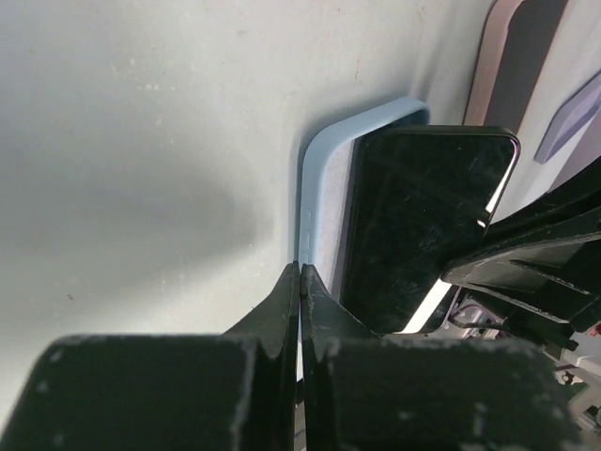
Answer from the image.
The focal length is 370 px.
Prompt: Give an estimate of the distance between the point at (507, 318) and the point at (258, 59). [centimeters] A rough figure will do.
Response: Around 52cm, point to point.

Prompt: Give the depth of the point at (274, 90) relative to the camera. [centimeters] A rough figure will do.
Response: I'd estimate 12cm.

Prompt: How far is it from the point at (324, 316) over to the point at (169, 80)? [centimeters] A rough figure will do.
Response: Looks like 7cm.

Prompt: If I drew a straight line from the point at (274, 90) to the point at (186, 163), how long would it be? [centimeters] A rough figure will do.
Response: The distance is about 4cm.

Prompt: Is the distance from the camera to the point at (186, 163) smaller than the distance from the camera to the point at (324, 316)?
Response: no

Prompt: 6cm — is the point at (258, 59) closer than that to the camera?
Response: no

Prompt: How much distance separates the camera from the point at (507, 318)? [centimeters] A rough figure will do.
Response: 50cm.

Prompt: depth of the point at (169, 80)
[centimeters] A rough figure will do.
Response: Close to 10cm.

